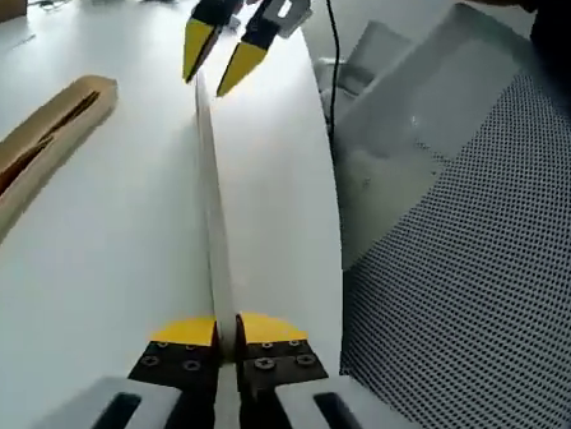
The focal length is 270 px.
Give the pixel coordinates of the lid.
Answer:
(212, 225)

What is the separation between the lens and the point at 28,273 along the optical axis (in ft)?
0.341

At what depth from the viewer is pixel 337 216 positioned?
0.242m

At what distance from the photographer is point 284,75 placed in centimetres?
41.3

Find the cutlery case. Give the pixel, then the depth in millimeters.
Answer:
(12,181), 115 millimeters

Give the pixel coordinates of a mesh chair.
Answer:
(477, 303)

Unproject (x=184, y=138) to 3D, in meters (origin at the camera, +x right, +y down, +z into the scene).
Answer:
(-0.092, -0.069, 0.228)

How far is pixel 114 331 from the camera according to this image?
11.6 centimetres

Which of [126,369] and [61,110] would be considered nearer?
[126,369]

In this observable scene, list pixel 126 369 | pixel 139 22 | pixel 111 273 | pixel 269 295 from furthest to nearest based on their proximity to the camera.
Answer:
pixel 139 22
pixel 269 295
pixel 111 273
pixel 126 369

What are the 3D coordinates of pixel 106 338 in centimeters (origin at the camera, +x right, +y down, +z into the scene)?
(-9.2, 7.1, 11.1)

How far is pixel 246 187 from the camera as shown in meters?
0.221

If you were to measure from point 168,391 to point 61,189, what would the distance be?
0.175m

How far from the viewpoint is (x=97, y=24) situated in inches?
13.86

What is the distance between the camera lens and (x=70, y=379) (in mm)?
87

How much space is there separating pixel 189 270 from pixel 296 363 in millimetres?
108

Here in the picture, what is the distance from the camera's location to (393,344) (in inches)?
6.59

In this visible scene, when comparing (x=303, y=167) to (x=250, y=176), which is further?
(x=303, y=167)

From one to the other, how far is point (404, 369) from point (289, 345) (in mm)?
122

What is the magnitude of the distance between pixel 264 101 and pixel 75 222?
0.267 meters

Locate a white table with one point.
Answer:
(94, 264)
